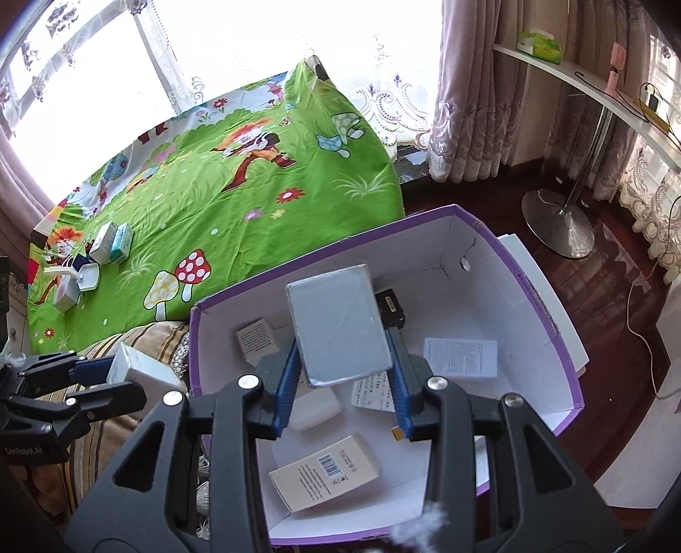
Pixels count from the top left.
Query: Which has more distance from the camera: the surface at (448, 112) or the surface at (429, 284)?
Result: the surface at (448, 112)
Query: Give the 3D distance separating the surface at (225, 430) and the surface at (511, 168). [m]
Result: roughly 1.393 m
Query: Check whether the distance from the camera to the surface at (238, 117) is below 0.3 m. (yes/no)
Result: no
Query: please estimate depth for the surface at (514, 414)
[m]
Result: roughly 0.058 m
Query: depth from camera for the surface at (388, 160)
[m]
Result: roughly 0.305 m
